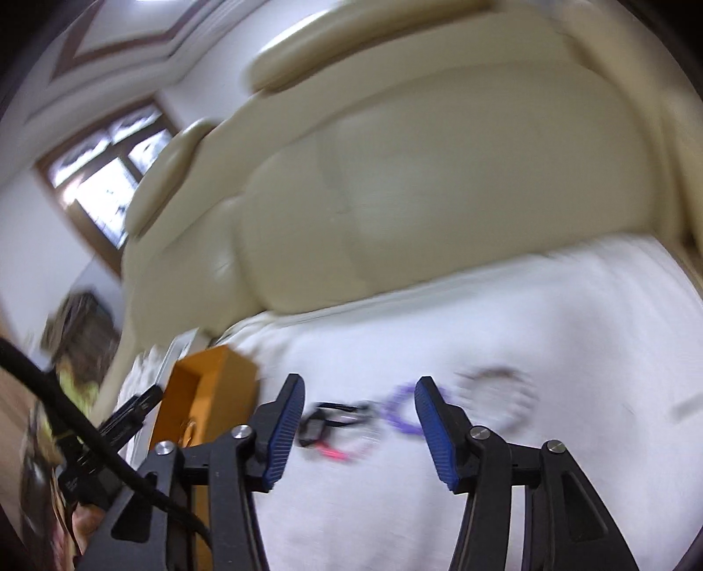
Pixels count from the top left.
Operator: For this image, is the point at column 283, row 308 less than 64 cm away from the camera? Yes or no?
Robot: yes
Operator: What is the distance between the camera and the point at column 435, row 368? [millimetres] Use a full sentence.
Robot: The z-distance from the camera to the point at column 435, row 368 is 246 mm.
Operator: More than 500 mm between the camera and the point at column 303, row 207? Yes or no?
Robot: no
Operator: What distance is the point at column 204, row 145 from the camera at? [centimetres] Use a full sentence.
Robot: Along the camera's viewing axis, the point at column 204, row 145 is 49.7 cm out.
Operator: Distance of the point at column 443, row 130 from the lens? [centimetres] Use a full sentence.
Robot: In camera coordinates, the point at column 443, row 130 has a depth of 24.6 cm.
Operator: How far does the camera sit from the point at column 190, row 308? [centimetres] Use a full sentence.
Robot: The range from the camera to the point at column 190, row 308 is 54.0 cm.
